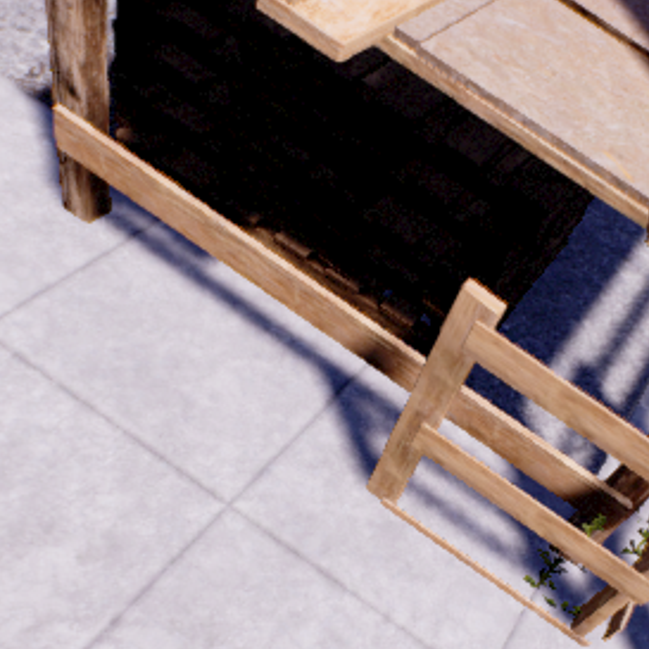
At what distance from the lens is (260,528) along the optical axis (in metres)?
3.02

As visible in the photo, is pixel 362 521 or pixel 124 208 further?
pixel 124 208

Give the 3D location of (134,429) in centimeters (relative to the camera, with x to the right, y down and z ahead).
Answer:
(-76, 46, 323)

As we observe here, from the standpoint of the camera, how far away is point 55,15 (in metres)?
3.37

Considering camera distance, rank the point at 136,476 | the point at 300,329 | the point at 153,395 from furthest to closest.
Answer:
the point at 300,329, the point at 153,395, the point at 136,476

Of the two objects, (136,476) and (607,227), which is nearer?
(136,476)

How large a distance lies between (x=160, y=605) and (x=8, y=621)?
48 cm

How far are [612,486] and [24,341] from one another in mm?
2481

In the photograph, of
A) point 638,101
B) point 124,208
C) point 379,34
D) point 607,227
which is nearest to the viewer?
point 379,34

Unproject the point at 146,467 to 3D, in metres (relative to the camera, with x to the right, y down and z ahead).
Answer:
(-0.70, 0.59, 3.12)

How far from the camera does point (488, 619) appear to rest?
292cm

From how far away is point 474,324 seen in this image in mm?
2429

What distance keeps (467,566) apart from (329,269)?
151 cm

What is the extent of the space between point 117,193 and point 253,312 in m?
0.93

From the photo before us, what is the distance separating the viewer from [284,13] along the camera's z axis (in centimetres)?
235

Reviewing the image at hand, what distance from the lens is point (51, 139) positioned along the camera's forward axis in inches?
170

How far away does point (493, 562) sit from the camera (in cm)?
312

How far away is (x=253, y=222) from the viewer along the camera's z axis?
3.80 meters

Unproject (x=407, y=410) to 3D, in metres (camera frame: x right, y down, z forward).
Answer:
(0.32, 0.33, 2.84)

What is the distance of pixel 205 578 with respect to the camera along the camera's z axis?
2.83 metres

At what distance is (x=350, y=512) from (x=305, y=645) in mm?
629

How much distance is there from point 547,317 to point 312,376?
1.69 m

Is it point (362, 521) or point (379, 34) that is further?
point (362, 521)
